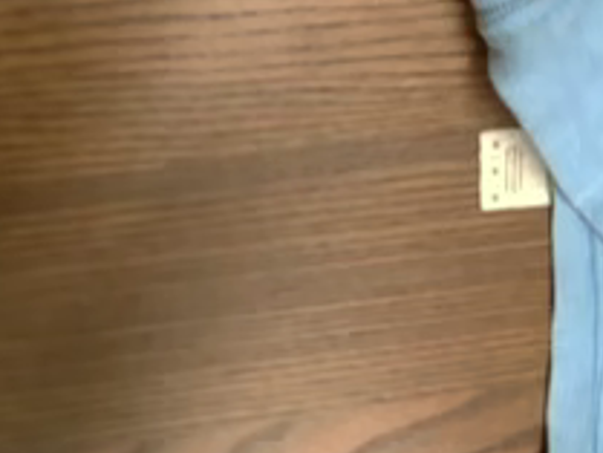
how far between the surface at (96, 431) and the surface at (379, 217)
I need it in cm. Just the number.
11.7
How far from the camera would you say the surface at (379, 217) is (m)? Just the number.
0.307
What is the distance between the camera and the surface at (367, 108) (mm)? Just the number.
299
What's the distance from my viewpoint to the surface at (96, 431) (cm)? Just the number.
30.8
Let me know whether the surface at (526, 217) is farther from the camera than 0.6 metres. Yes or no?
no
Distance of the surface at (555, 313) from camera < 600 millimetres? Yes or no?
yes
